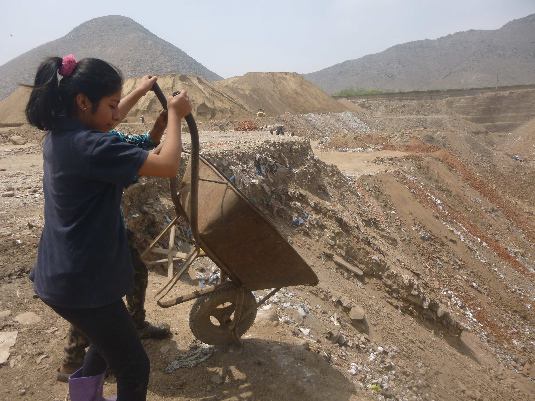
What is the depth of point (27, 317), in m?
2.38
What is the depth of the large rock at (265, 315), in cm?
318.0
